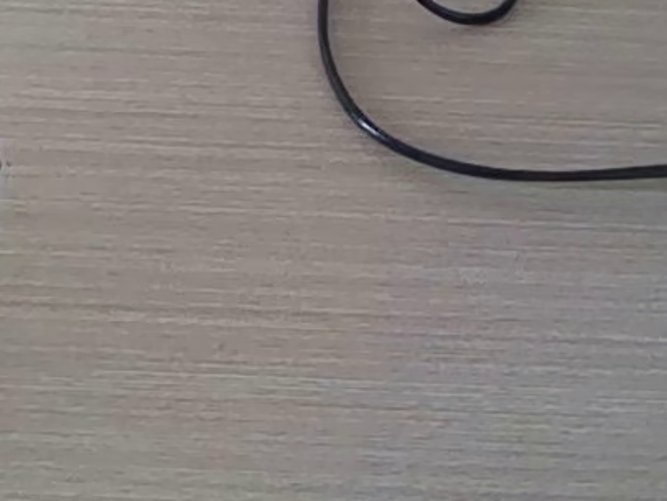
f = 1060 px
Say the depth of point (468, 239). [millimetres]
313
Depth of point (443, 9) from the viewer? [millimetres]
355
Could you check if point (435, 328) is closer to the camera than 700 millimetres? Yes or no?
yes
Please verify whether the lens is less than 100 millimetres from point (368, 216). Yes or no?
no
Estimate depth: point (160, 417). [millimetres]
280
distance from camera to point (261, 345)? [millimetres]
292
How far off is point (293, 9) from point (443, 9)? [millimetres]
51
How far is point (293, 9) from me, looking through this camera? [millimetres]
358
